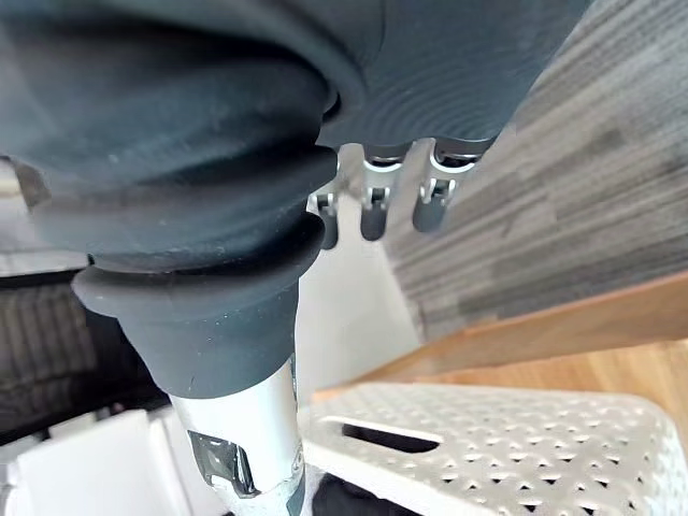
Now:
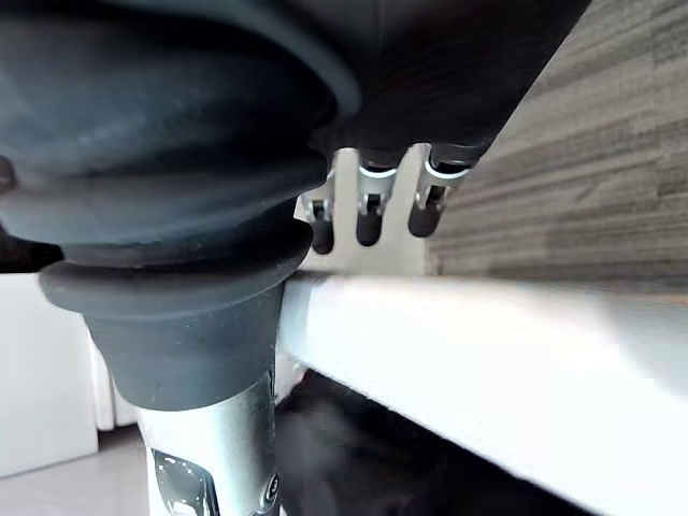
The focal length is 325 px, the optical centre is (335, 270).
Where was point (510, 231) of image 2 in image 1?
[464, 270]
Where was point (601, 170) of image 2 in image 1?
[511, 211]
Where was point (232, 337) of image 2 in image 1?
on the gripper
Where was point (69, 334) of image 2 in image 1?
[138, 468]
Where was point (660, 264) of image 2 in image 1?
[580, 271]
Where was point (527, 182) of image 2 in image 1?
[462, 230]
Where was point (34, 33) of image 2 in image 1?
on the gripper
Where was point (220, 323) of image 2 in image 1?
on the gripper
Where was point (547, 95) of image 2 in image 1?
hidden
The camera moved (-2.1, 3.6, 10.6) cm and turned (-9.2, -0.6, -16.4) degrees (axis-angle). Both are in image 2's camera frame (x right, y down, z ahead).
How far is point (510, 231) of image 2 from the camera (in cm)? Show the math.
In image 1: (464, 270)
Lens distortion: small
With the camera's turn undone = (464, 270) rotated by (9.2, 0.6, 16.4) degrees = (471, 255)
Disparity in x = 471 − 510 = -39 px
Pixels from centre = 471 − 335 = 136 px
Depth = (focal length × move right − pixels from centre × move ahead) / disparity = (325 × (-2.1) − 136 × 10.6) / (-39) = (-682.5 − 1441.6) / (-39) = -2124.1 / (-39) = 54.5 cm
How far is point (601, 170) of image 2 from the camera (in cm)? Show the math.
In image 1: (511, 211)
Lens distortion: small
With the camera's turn undone = (511, 211) rotated by (9.2, 0.6, 16.4) degrees = (538, 211)
Disparity in x = 538 − 601 = -63 px
Pixels from centre = 538 − 335 = 203 px
Depth = (focal length × move right − pixels from centre × move ahead) / disparity = (325 × (-2.1) − 203 × 10.6) / (-63) = (-682.5 − 2151.8) / (-63) = -2834.3 / (-63) = 45.0 cm
